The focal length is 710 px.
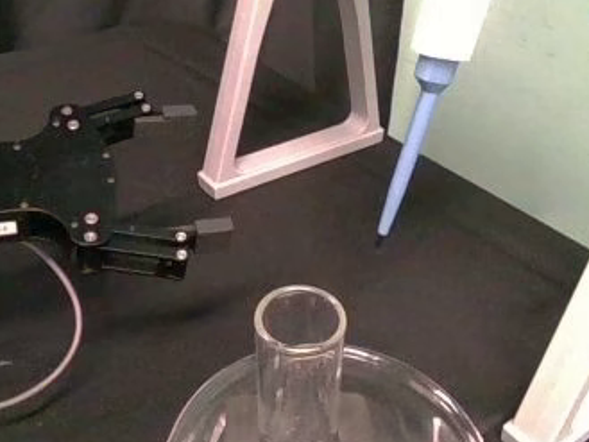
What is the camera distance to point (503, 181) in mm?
908

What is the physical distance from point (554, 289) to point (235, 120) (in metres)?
0.241

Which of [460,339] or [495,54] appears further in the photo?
[495,54]

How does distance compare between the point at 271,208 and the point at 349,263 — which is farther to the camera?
the point at 271,208

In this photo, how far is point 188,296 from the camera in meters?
0.437

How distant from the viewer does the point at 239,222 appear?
503mm

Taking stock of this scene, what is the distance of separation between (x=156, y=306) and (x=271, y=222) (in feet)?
0.379

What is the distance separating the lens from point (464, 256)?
1.595ft

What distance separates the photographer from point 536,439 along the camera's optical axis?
1.141 ft

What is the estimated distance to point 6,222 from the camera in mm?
315

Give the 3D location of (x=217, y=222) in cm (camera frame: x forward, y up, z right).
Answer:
(34.7, -0.1, -3.8)

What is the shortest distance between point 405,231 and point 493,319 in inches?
3.68

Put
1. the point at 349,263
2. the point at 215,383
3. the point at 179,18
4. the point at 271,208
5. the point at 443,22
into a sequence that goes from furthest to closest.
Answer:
the point at 179,18, the point at 271,208, the point at 349,263, the point at 443,22, the point at 215,383

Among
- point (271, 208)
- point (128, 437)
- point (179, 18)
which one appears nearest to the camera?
point (128, 437)

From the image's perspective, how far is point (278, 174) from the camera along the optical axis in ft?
1.803

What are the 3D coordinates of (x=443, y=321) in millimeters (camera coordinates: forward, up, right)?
(437, -60, 89)

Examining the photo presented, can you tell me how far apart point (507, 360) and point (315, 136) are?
251mm

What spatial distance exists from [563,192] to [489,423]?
1.748 feet

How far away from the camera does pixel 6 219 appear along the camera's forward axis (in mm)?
314

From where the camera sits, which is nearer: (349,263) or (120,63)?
(349,263)

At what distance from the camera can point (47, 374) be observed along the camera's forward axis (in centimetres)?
37.7

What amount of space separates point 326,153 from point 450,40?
0.258 meters

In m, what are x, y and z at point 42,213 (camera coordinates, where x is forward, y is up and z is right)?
(0.318, 0.003, -0.116)
